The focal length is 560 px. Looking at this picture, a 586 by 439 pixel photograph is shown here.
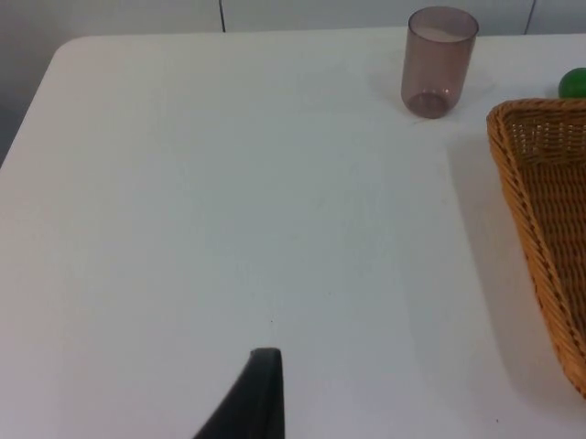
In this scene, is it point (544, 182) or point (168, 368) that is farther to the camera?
point (544, 182)

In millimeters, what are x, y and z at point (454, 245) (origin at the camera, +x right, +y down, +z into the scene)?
(144, 15, 514)

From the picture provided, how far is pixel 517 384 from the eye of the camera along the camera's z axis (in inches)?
16.73

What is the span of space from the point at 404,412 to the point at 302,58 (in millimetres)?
481

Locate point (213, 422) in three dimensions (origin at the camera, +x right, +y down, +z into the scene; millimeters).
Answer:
(-17, 39, 114)

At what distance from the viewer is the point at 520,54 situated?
72.0 cm

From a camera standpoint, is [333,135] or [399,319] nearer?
[399,319]

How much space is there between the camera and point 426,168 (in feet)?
1.92

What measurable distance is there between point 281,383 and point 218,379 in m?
0.31

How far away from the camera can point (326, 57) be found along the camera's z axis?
729 millimetres

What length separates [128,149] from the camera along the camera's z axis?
0.61 m

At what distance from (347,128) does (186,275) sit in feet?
0.84

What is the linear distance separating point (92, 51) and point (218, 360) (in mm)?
501

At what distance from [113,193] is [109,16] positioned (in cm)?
33.3

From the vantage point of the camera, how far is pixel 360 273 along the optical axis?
0.50 meters

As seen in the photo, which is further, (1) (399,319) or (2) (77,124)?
(2) (77,124)

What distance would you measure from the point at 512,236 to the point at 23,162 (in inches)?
19.76

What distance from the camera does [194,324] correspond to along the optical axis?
0.47m

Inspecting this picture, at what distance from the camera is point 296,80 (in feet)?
2.28

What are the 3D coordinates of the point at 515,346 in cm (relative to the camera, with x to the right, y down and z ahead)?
(17.3, 9.2, 44.6)

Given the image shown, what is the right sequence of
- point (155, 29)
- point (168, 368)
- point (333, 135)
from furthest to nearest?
1. point (155, 29)
2. point (333, 135)
3. point (168, 368)

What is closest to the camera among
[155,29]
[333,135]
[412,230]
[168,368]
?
[168,368]

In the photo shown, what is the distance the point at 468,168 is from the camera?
1.909 feet
